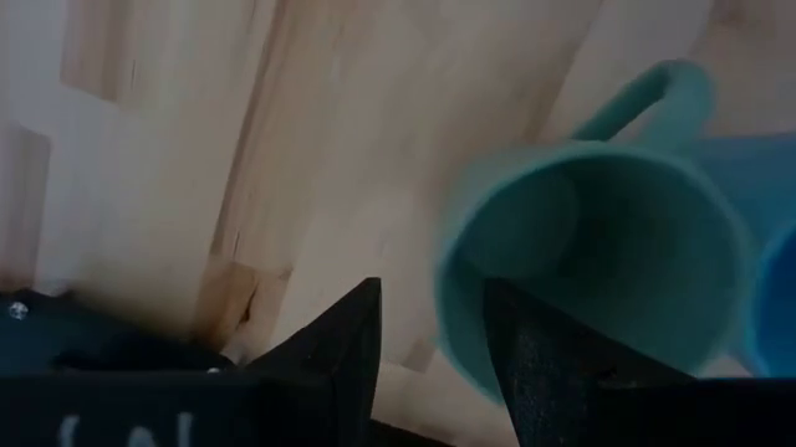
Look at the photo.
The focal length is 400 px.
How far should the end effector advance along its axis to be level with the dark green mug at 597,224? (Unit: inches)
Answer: Around 2.8 inches to go.
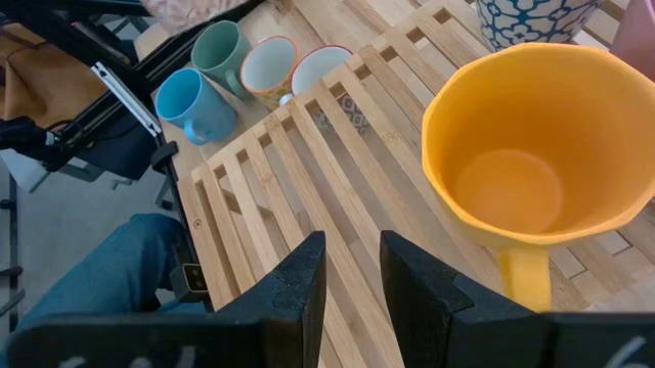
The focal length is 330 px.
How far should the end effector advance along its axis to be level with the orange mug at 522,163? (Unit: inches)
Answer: Around 4.2 inches to go.
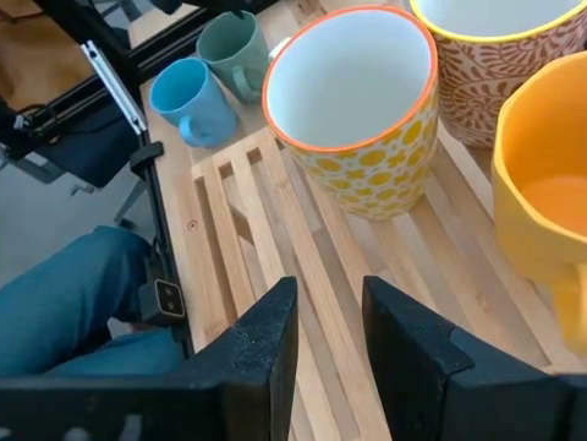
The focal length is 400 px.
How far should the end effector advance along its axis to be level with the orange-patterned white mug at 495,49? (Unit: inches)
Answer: Around 3.5 inches to go.
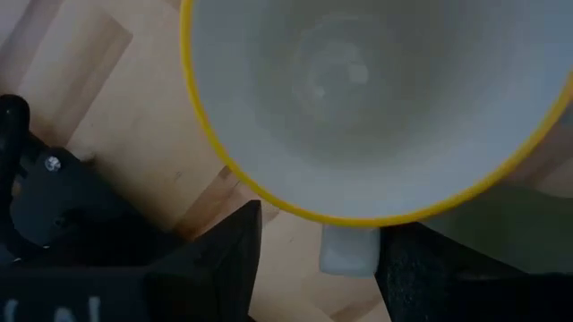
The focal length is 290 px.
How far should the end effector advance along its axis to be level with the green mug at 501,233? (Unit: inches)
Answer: Around 2.0 inches to go.
